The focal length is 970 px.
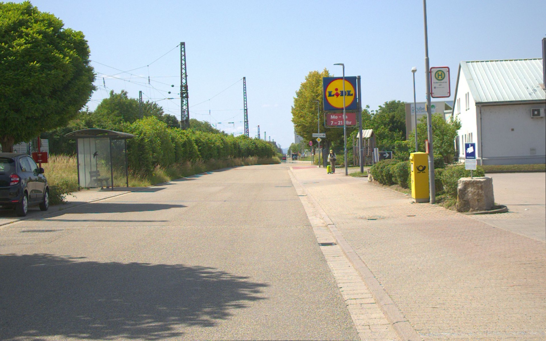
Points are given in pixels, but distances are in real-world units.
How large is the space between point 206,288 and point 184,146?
182ft

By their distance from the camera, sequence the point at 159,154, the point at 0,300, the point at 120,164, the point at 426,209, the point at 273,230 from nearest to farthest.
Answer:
1. the point at 0,300
2. the point at 273,230
3. the point at 426,209
4. the point at 120,164
5. the point at 159,154

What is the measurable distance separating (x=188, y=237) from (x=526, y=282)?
773 cm

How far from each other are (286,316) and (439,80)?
16682 millimetres

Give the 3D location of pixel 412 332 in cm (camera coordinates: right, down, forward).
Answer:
(115, 134, 793)

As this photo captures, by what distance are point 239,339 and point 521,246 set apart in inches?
291

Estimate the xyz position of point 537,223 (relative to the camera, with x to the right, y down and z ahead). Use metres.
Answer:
(5.00, 1.06, 18.30)

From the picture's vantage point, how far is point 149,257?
1390 cm

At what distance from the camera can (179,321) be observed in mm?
8765

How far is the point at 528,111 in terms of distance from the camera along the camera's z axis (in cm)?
5923

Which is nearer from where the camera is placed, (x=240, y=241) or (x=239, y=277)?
(x=239, y=277)

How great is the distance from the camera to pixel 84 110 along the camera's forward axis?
29.7 m

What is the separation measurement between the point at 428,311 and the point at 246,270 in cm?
382

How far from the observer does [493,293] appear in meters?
9.96

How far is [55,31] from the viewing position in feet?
90.4

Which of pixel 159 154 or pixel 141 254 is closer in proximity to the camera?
pixel 141 254

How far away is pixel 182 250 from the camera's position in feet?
48.8

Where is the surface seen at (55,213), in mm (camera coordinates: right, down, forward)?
(-5271, 1132, 23841)

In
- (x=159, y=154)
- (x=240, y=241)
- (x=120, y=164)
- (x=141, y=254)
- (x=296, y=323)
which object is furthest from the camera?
(x=159, y=154)

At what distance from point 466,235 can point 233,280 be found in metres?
6.11

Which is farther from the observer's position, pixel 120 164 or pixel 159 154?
pixel 159 154

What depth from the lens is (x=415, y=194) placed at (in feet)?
95.0

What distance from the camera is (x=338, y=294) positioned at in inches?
404
